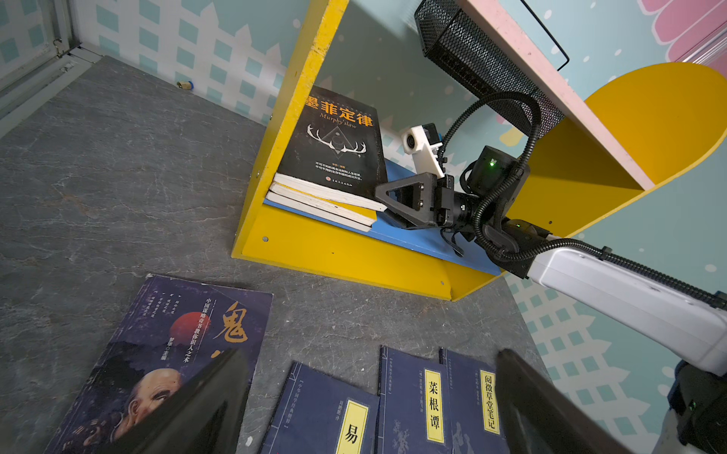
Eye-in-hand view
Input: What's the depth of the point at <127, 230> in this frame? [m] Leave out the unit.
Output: 0.331
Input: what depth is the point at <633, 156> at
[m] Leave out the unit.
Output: 0.403
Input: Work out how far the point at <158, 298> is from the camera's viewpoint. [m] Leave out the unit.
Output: 0.298
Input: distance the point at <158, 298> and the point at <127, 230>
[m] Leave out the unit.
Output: 0.105
